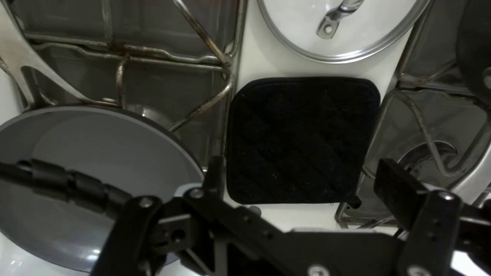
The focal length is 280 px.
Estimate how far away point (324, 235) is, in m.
0.094
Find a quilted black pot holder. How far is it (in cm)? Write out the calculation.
Pixel: (303, 133)
Edge pixels: (227, 140), (369, 140)
Apparent size = 369 - 227 = 142 px
Actual size ≈ 16.9 cm
Distance = focal length × actual size / apparent size = 280 × 16.9 / 142 = 33.3 cm
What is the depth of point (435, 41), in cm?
29.4
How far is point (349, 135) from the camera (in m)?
0.329
